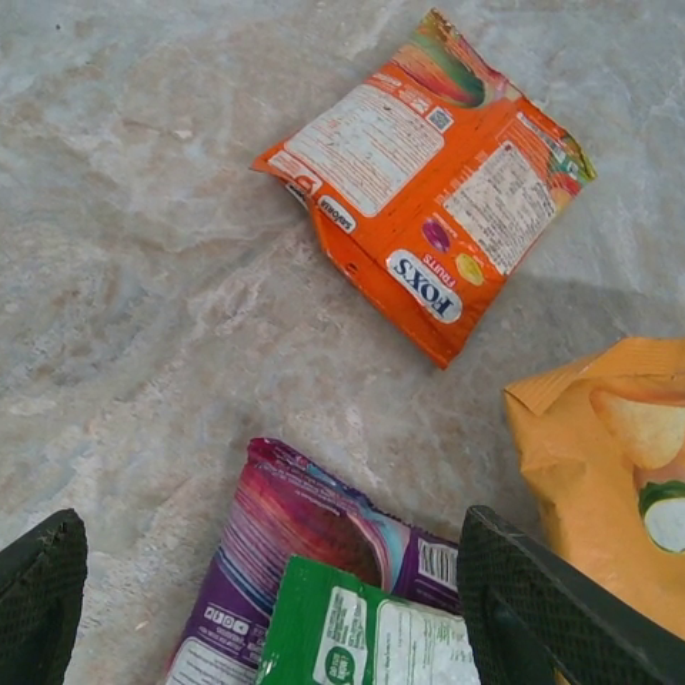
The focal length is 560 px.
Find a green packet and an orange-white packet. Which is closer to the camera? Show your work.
Green packet: at (341, 631), depth: about 17.3 cm
Orange-white packet: at (430, 179), depth: about 27.8 cm
Comparison: 17.3 < 27.8
Closer: green packet
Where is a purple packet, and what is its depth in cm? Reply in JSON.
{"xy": [290, 510], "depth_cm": 20.8}
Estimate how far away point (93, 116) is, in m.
0.276
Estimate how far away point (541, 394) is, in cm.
18.7
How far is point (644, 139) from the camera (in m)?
0.362
